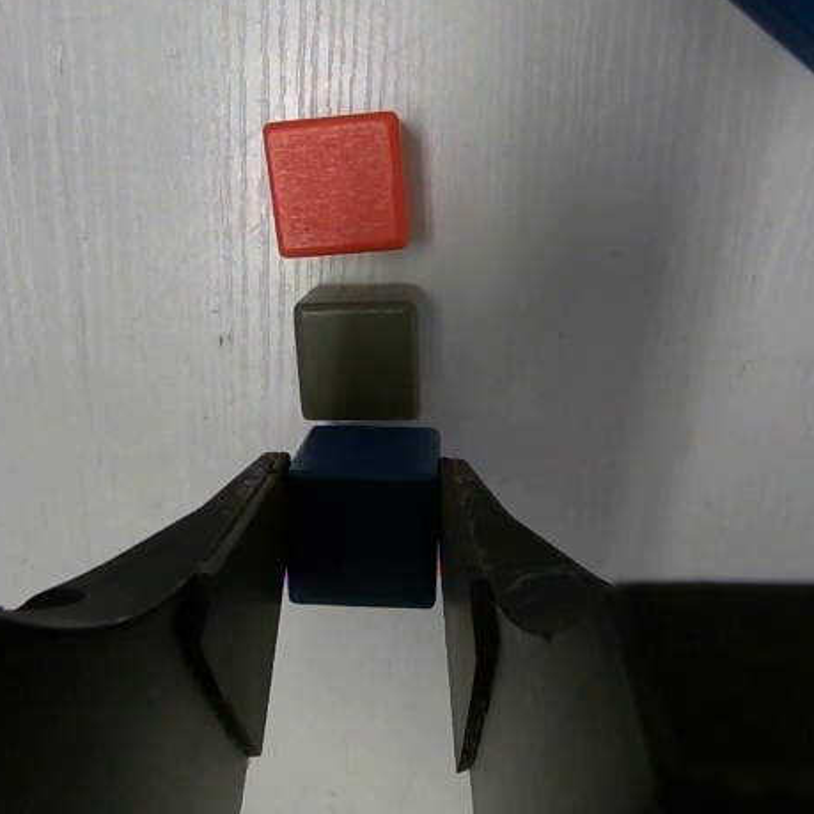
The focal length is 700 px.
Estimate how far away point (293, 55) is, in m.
0.173
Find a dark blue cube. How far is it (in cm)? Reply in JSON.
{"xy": [360, 481], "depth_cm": 13.1}
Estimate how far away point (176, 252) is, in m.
0.190
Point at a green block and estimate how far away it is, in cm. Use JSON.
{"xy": [357, 330], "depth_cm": 16.4}
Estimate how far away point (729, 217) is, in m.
0.178
